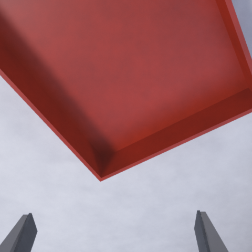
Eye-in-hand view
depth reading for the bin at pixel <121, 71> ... 375 mm
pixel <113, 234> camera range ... 587 mm
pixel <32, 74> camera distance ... 378 mm
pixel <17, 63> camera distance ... 359 mm
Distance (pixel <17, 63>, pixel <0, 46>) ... 27 mm
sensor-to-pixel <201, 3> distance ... 326 mm
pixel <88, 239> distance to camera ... 594 mm
